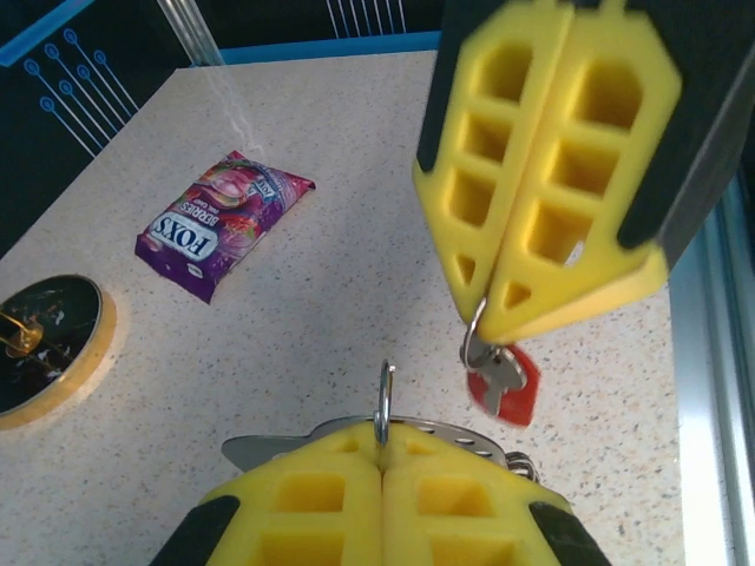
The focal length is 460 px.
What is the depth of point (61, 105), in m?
0.600
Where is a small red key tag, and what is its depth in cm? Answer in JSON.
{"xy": [517, 403], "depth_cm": 11.9}
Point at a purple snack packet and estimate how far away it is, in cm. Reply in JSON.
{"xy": [203, 235], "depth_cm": 44.7}
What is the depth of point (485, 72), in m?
0.087
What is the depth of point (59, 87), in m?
0.594
